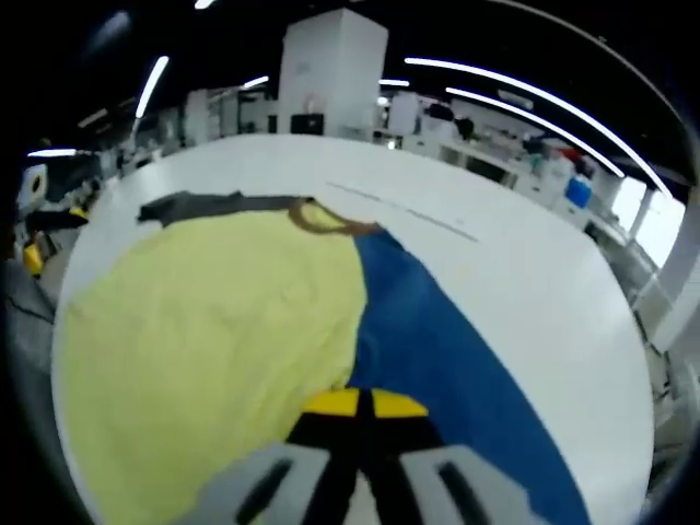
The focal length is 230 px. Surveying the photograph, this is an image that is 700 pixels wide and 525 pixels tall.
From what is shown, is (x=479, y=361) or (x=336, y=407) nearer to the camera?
(x=336, y=407)

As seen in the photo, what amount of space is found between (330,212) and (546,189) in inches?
85.09

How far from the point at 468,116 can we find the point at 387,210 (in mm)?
6778

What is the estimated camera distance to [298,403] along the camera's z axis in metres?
0.12

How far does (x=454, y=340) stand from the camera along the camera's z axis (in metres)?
0.17

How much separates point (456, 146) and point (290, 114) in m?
2.09

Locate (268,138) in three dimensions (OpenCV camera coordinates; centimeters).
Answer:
(-52.6, -83.2, 105.0)

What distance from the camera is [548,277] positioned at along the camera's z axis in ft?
0.88

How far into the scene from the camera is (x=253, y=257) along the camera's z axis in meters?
0.22

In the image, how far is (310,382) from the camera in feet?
0.42

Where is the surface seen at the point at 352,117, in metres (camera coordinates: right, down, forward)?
(-0.092, -2.070, 2.325)

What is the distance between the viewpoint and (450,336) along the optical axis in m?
0.17

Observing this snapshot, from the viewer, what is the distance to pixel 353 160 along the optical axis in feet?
2.02

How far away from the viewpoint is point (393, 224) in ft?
1.02

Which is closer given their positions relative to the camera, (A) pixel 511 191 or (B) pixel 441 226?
(B) pixel 441 226

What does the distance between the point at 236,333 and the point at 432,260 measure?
213 mm

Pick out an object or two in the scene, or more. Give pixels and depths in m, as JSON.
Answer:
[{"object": "blue sleeve", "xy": [438, 339], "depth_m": 0.166}, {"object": "brown collar", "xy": [324, 221], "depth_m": 0.283}]

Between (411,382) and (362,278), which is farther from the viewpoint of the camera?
(362,278)
